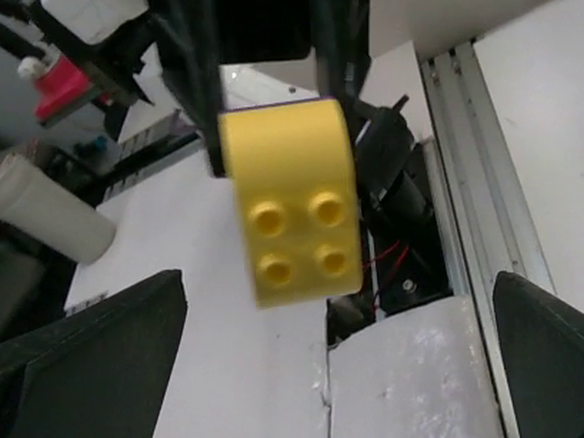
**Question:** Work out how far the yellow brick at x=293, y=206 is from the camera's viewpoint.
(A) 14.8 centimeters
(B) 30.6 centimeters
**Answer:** (A) 14.8 centimeters

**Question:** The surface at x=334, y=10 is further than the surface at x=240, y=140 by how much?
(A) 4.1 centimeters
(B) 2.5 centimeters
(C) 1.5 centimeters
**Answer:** (B) 2.5 centimeters

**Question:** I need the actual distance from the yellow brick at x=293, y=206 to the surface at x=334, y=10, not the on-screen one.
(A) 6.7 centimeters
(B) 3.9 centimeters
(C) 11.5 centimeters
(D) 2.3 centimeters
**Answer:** (A) 6.7 centimeters

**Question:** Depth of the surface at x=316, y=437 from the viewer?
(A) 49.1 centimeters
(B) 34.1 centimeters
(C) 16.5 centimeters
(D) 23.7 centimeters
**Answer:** (A) 49.1 centimeters

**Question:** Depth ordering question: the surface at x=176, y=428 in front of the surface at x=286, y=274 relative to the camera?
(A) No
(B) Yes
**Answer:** (A) No

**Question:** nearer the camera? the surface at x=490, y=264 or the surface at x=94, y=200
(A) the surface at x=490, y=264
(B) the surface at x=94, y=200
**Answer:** (A) the surface at x=490, y=264

